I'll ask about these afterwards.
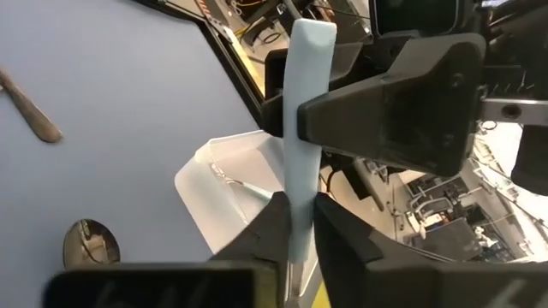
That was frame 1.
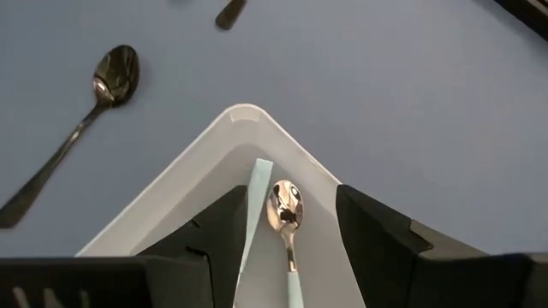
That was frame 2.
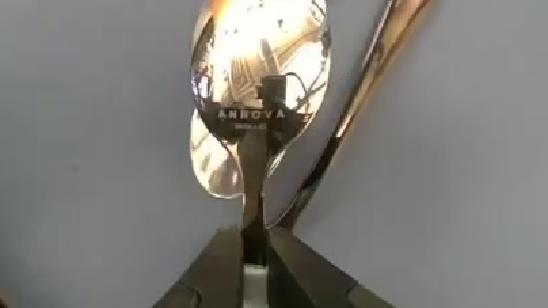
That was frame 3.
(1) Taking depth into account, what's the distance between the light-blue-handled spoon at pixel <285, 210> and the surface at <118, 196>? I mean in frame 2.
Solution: Best guess: 13.5 cm.
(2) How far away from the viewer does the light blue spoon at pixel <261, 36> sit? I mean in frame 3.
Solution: About 10.4 cm from the camera.
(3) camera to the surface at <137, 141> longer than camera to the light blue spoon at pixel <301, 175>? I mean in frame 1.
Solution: Yep
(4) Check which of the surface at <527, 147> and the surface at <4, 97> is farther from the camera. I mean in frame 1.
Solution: My answer is the surface at <4, 97>.
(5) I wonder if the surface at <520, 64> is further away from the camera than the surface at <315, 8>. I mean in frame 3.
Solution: Yep
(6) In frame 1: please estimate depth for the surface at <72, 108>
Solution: It's 25.2 cm away.
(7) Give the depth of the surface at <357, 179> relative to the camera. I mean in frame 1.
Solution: Around 95.0 cm.
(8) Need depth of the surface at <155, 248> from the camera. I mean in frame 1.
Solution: I'd say 25.1 cm.
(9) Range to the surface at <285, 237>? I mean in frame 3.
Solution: Roughly 9.9 cm.
